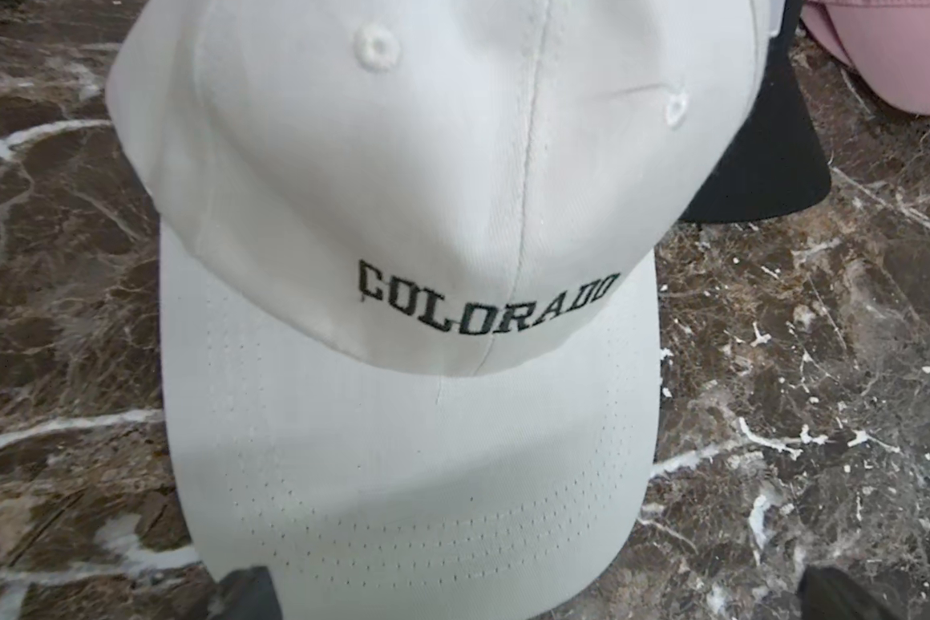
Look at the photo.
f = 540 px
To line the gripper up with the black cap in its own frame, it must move 0.4 cm up.
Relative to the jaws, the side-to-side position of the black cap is 12.8 cm to the right.
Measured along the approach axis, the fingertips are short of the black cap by 22.4 cm.
